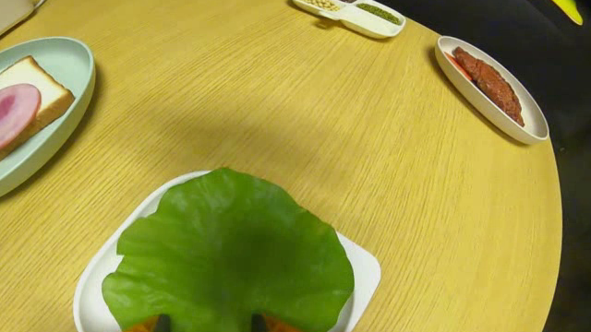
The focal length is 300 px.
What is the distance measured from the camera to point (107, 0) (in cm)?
35.4

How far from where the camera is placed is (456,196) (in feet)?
0.76

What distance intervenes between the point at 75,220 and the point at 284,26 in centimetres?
32.6

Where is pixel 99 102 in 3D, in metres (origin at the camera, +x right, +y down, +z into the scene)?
(-0.165, -0.070, 0.219)

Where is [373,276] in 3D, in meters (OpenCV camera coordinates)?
(0.052, 0.075, 0.174)

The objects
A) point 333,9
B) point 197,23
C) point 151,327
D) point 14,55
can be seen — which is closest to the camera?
point 151,327

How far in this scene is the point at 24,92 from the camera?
0.559 feet

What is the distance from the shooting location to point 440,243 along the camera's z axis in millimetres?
203

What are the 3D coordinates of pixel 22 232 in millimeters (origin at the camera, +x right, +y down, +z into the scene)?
(-184, 48, 140)

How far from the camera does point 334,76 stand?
285 mm

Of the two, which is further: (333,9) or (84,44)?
(333,9)

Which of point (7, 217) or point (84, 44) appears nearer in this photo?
point (7, 217)

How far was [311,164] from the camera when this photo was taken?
0.711ft

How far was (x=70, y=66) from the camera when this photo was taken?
0.21 metres

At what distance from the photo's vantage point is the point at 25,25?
0.977 ft

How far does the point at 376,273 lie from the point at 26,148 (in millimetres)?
277

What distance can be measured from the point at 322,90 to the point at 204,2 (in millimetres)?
256

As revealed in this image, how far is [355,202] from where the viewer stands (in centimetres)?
20.6

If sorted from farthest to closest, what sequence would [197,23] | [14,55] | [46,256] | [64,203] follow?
[197,23]
[14,55]
[64,203]
[46,256]

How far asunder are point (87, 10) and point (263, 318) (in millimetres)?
513

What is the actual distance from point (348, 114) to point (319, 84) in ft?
0.15

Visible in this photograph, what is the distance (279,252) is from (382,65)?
10.49 inches

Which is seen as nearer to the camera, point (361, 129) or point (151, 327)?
point (151, 327)
